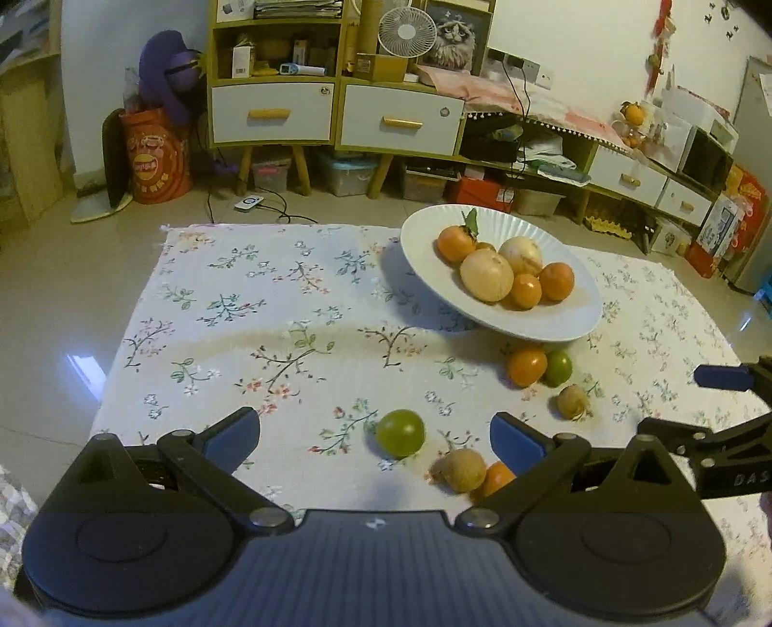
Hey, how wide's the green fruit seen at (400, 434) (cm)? 2.9cm.
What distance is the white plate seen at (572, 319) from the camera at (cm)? 29.5cm.
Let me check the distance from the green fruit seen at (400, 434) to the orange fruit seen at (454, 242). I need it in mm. 199mm.
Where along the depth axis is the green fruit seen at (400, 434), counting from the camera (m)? 0.207m.
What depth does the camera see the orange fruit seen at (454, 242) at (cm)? 32.9cm.
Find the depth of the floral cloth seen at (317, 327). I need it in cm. 26.6cm.
